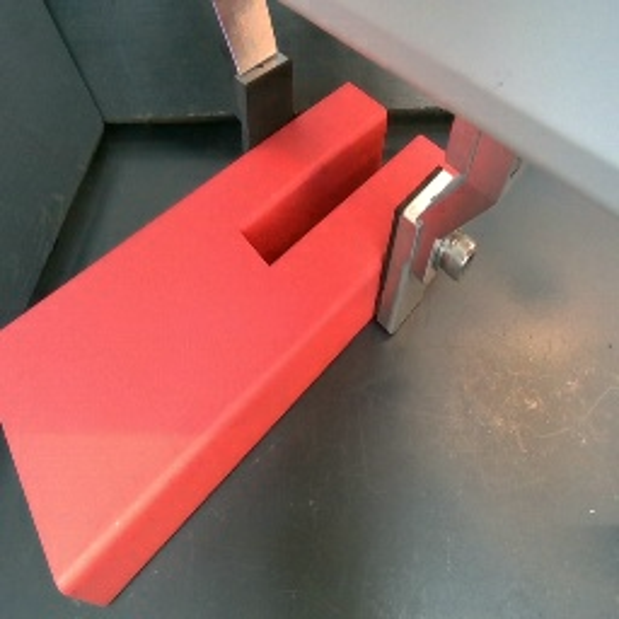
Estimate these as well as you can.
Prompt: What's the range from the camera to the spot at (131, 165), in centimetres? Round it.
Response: ~18 cm

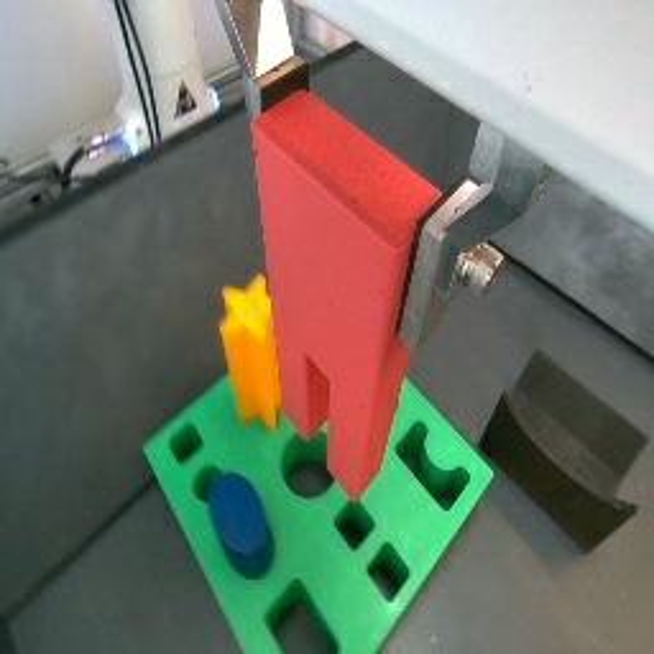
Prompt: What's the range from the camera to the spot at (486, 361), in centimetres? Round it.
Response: ~48 cm

